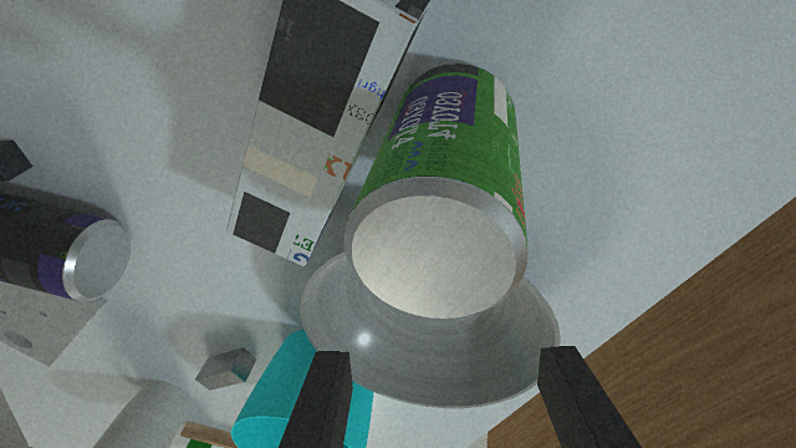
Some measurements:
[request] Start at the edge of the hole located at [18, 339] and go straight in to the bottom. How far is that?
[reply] 7 mm.
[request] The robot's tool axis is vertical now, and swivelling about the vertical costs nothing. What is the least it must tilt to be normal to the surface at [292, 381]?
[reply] 85 degrees.
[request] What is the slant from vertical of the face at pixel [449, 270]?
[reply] 90 degrees.
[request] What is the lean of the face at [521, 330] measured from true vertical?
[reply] 43 degrees.
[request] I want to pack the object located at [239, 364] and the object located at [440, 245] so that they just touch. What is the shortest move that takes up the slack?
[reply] 295 mm.
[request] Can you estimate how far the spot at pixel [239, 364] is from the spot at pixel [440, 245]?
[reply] 355 mm.
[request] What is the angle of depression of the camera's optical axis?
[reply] 51 degrees.
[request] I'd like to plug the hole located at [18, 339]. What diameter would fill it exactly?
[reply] 33 mm.
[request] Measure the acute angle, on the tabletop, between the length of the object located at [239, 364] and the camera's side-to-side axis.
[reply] 33 degrees.
